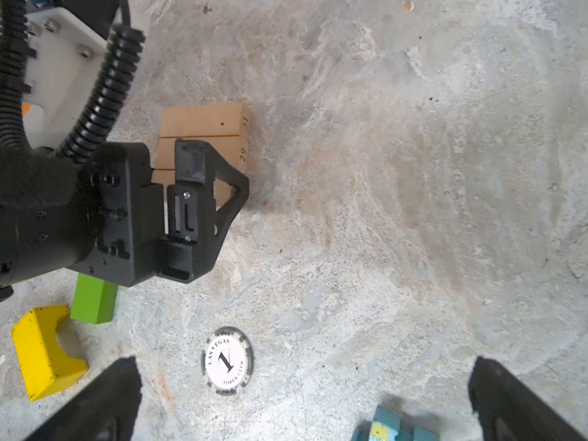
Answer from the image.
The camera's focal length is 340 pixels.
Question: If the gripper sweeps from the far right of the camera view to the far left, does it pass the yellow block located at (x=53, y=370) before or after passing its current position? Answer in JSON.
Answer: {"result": "after"}

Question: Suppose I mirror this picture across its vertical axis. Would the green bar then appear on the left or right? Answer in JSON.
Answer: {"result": "right"}

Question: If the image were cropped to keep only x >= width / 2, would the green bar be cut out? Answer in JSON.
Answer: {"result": "yes"}

